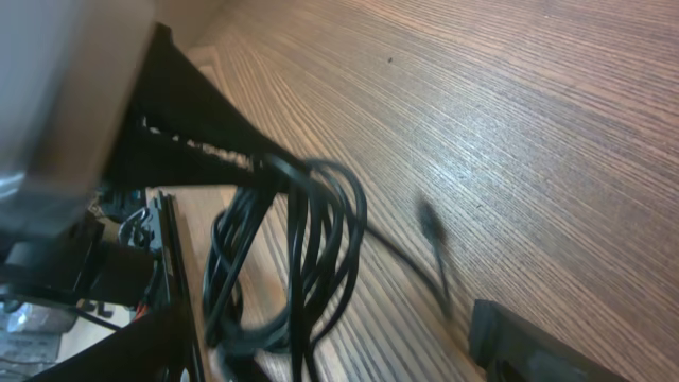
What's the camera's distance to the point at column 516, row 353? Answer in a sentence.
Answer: The range from the camera to the point at column 516, row 353 is 7.5 centimetres.
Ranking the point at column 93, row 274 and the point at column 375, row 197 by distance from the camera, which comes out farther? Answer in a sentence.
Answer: From the camera's viewpoint, the farther of the point at column 93, row 274 and the point at column 375, row 197 is the point at column 93, row 274.
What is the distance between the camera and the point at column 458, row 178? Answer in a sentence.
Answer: In this image, the depth of the point at column 458, row 178 is roughly 23.3 centimetres.
